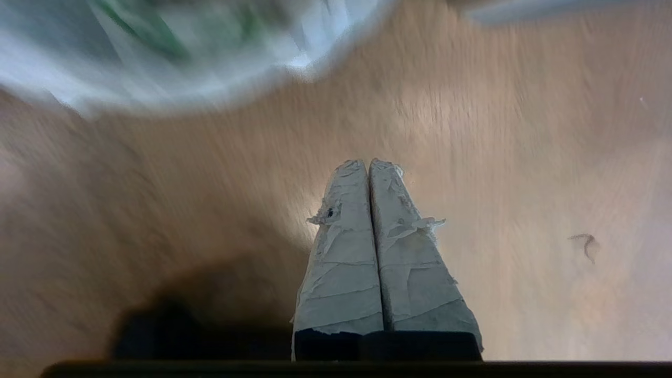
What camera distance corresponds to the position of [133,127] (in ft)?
1.39

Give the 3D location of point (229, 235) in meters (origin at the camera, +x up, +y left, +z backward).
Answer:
(-0.066, 0.159, -0.493)

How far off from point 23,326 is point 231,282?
0.939 feet

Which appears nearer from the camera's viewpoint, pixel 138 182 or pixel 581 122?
pixel 138 182

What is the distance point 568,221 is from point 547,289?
151 millimetres

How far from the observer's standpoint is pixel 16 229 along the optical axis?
0.43m

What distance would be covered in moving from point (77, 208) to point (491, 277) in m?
0.68

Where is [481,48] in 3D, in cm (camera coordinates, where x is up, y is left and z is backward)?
(20.7, -20.9, -48.8)

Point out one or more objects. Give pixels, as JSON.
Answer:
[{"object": "bag", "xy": [157, 46]}]

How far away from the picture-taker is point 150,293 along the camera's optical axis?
49.5 centimetres

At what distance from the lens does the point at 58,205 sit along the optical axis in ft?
1.42

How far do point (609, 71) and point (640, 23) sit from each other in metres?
0.08

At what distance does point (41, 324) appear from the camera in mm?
474

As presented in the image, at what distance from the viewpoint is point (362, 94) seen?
0.47 m

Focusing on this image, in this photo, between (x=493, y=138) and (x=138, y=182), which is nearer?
(x=138, y=182)

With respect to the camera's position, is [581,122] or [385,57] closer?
[385,57]

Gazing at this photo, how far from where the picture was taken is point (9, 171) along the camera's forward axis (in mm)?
411

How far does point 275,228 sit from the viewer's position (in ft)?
1.66
